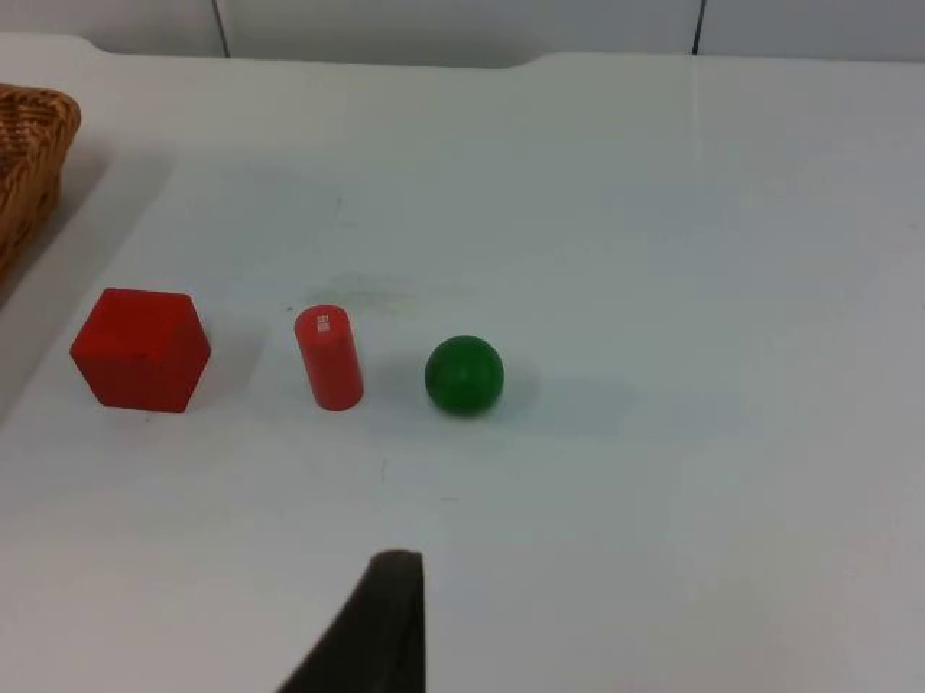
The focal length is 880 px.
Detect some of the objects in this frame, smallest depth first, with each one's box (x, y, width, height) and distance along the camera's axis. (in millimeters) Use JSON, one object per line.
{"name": "red cylinder", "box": [295, 305, 69, 106], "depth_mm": 450}
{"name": "red cube", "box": [71, 289, 140, 124], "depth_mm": 461}
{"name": "green ball", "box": [425, 335, 79, 81], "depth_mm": 463}

